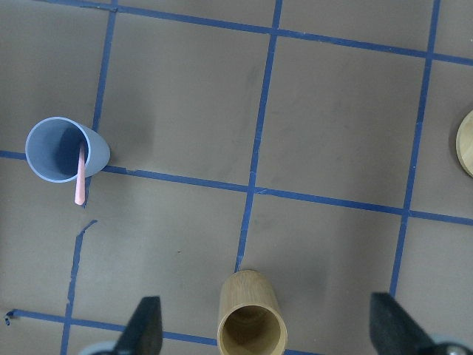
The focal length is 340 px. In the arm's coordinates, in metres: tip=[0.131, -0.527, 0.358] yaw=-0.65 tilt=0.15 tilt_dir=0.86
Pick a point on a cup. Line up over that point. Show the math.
Cup: at (65, 151)
Where the gripper would land: (245, 224)
Offset right in the image ≈ -0.254 m
Offset up in the image ≈ 0.113 m
Image right, in the arm's axes = (cos(yaw), sin(yaw)) = (cos(-0.65), sin(-0.65)) = (0.796, -0.605)
Image up, in the arm's axes = (-sin(yaw), cos(yaw)) = (0.605, 0.796)
Move = offset right · image right + offset up · image up = -0.254 · (0.796, -0.605) + 0.113 · (0.605, 0.796) = (-0.134, 0.244) m
New position = tip + move = (0.131, -0.527) + (-0.134, 0.244) = (-0.003, -0.283) m
Length of the move = √((-0.134)² + 0.244²) = 0.278 m
Lined up before the move (within 0.02 m)? 0.278 ≥ 0.02, so no
